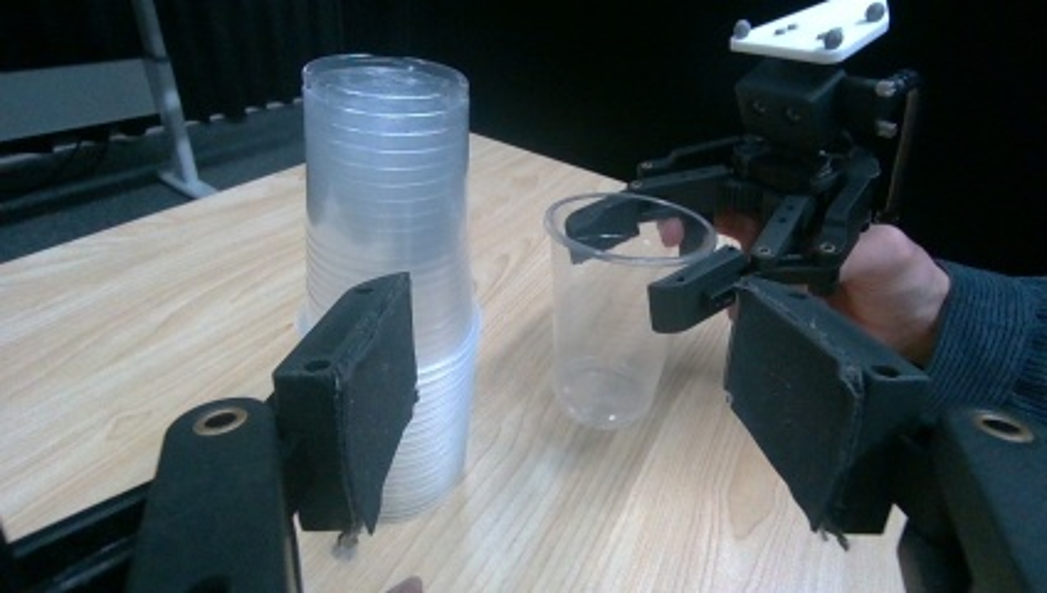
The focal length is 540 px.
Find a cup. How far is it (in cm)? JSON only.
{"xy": [593, 389], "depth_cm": 24.1}
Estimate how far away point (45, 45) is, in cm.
155.5
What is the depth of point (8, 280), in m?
0.343
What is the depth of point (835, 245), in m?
0.201
